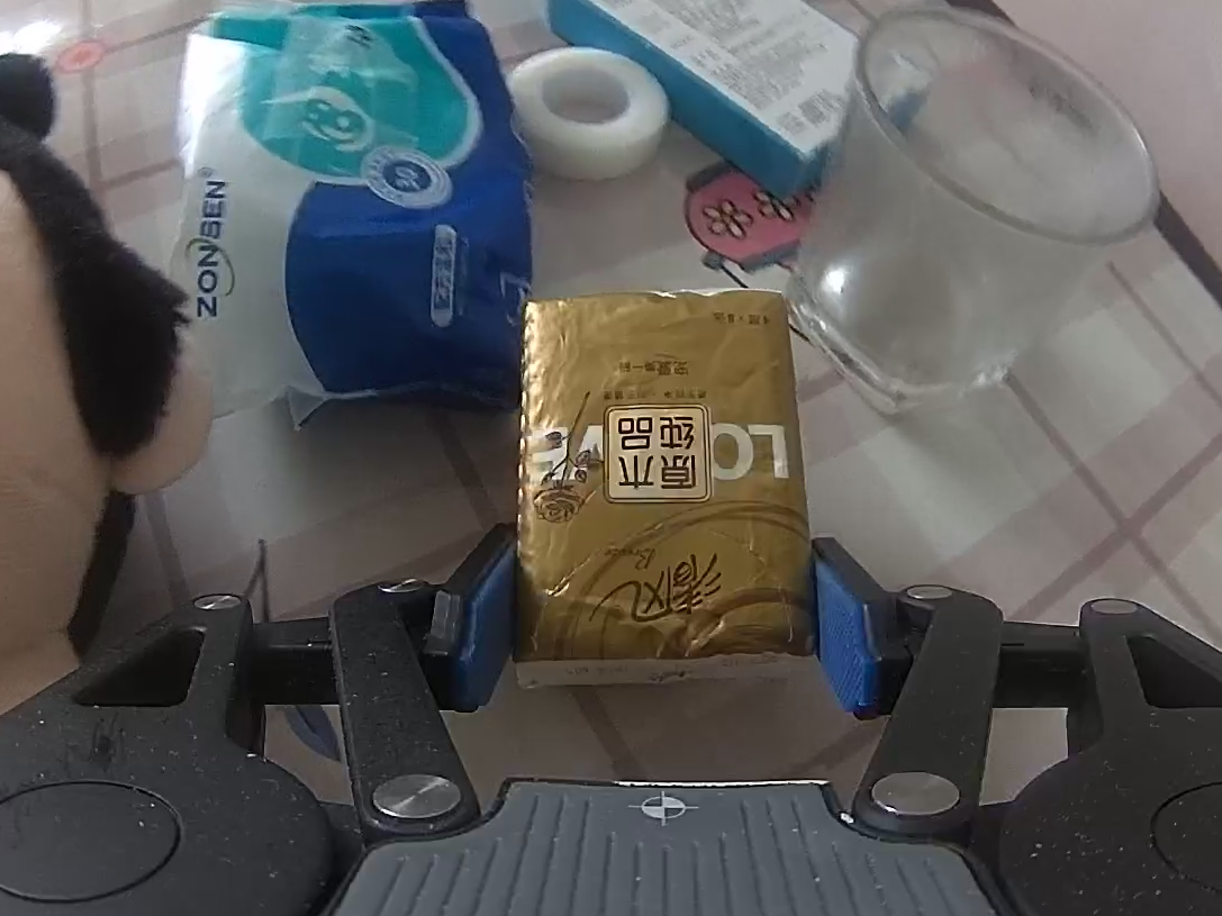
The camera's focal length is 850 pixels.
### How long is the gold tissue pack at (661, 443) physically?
~5.9 cm

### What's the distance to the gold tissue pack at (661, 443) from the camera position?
~12.4 cm

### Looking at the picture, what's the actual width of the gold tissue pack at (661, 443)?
~4.2 cm

